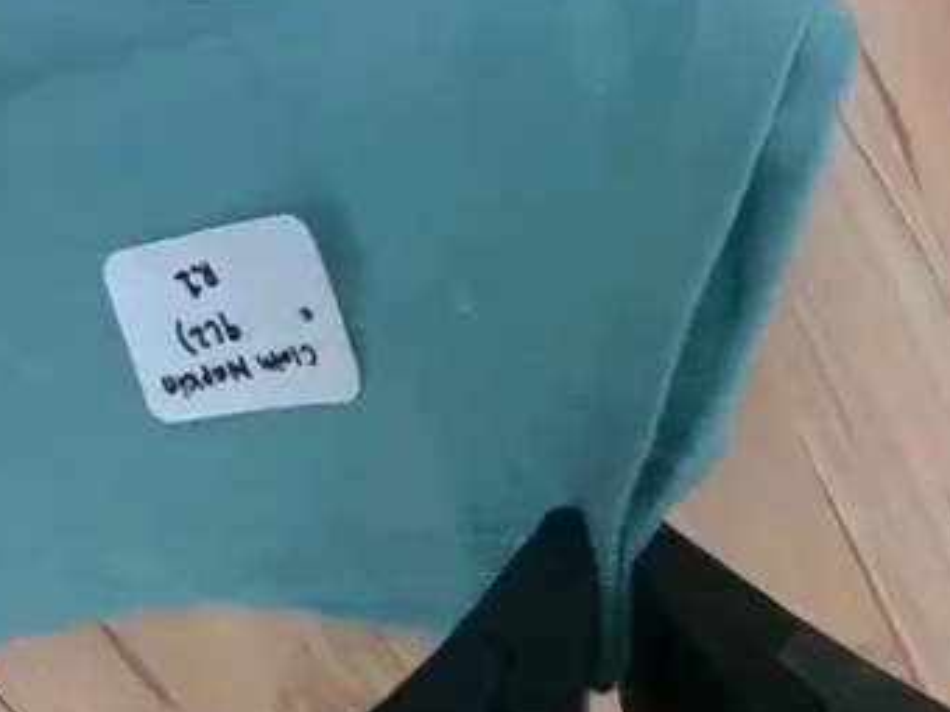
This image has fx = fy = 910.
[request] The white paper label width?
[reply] 4.2 centimetres
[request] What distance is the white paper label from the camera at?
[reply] 17.5 centimetres
